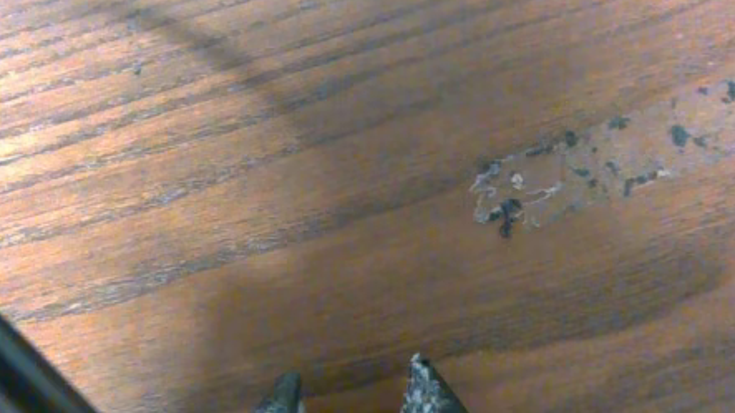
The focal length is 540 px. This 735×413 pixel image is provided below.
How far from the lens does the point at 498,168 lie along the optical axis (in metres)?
0.106

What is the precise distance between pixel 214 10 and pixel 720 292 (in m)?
0.115

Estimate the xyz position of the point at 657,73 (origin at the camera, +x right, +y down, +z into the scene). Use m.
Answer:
(0.058, -0.027, 0.111)

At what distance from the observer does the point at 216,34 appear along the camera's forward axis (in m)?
0.116

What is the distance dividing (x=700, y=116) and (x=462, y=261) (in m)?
0.056

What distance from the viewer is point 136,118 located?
110mm

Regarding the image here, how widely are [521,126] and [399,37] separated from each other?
0.031 meters

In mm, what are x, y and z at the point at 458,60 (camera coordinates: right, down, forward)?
(19, -30, 113)

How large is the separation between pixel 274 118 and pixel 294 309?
39mm

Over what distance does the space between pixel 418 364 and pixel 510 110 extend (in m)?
0.053

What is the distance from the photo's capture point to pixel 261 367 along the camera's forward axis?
3.79 inches

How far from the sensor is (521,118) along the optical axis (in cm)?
10.9

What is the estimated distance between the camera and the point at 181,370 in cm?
9.6

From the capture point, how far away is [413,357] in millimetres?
96

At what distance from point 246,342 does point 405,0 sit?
0.078 m

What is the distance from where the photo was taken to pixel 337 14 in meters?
0.116

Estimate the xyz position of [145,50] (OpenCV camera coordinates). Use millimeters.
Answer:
(-47, -33, 115)

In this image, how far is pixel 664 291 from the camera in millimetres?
99
